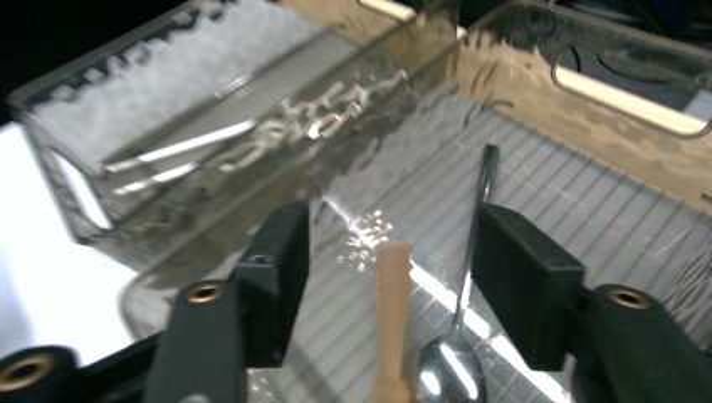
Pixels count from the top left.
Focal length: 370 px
[request] From the viewpoint of this shot, is the spot at <316, 284> under 30 centimetres away? Answer yes or no.
[reply] yes
[request] Tell me the distance from the camera to the metal spoon at pixel <450, 370>. Report lengths in centimetres. No need to be exact.
[reply] 17
[request] Determine the distance from the metal spoon at pixel <450, 370> to the spot at <262, 382>. Report lengths in centimetres. No need to be exact.
[reply] 9
[request] which is nearer, the spot at <449, 296> or the spot at <573, 153>
[reply] spot at <449, 296>
[request] what depth is the tan wooden handle at pixel <392, 319> at
Report lengths in centimetres. No need to be exact.
[reply] 18
